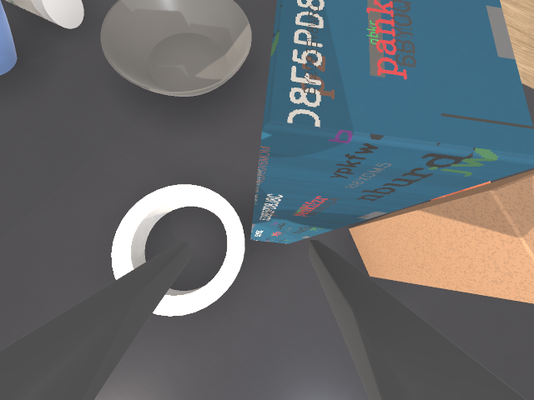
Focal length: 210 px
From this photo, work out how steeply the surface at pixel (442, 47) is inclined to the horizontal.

0 degrees

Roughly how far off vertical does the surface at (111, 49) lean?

32 degrees

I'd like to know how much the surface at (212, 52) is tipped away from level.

0 degrees

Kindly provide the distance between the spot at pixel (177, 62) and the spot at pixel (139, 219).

18.2 cm

